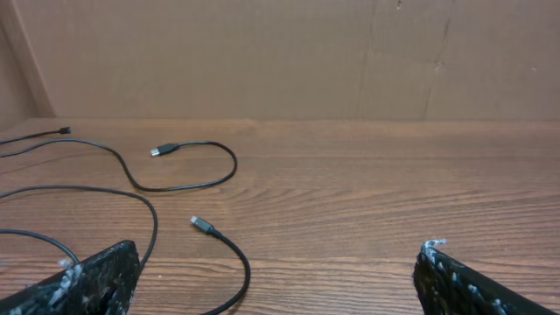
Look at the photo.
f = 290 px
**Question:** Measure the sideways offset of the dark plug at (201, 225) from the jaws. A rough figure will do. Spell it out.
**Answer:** left nine centimetres

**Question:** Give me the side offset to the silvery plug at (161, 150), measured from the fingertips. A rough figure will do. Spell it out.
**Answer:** left twenty-one centimetres

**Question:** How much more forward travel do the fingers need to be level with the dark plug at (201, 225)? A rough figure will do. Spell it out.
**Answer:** nineteen centimetres

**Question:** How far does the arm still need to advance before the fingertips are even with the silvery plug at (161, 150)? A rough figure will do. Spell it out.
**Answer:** thirty-seven centimetres

